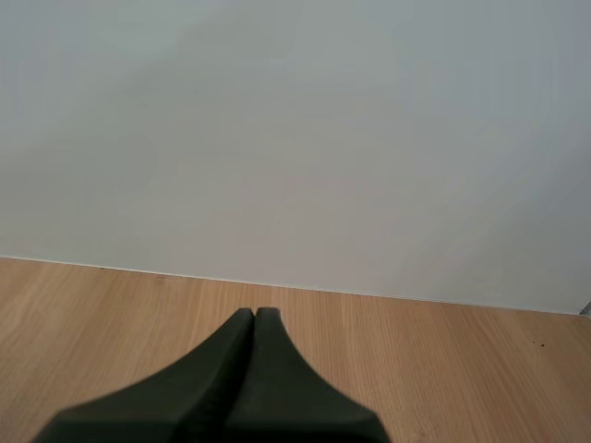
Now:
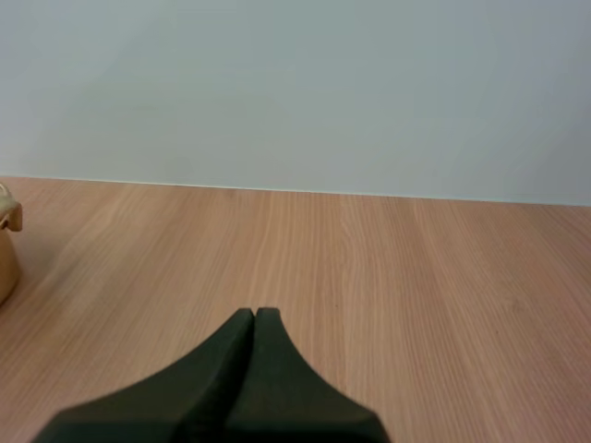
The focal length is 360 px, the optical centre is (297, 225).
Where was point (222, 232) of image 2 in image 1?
[144, 337]
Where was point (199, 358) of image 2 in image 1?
on the gripper
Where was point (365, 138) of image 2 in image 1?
[298, 241]
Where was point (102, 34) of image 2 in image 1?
[16, 124]
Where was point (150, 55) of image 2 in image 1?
[72, 150]
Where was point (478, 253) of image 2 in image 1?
[395, 368]
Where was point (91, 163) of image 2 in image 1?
[5, 240]
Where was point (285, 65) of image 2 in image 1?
[219, 173]
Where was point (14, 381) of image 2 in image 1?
out of view
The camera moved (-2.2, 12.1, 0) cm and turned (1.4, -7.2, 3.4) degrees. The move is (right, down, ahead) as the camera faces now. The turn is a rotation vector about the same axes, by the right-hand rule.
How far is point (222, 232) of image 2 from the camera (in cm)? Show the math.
In image 1: (144, 337)
Lens distortion: small
Without the rotation = (144, 337) rotated by (-1.4, 7.2, -3.4) degrees = (201, 349)
Disparity in y = 349 - 232 = 117 px
Pixels from centre = 349 - 225 = 124 px
Depth = (focal length * move down - pixels from centre * move ahead) / disparity = (360 * 12.1 - 124 * 0) / 117 = (4356 - 0) / 117 = 4356 / 117 = 37.2 cm
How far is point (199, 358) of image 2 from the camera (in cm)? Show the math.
In image 1: it moves with the camera, so can't triangulate
Depth by eye ~ 7.7 cm
